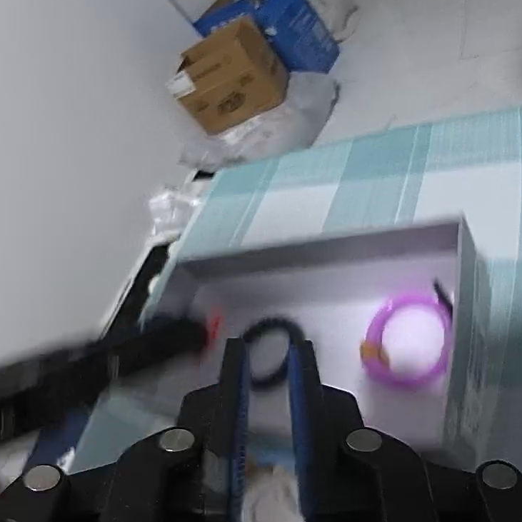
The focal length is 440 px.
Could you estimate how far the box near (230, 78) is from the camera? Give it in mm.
about 1103 millimeters

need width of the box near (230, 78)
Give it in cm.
about 28.7 centimeters

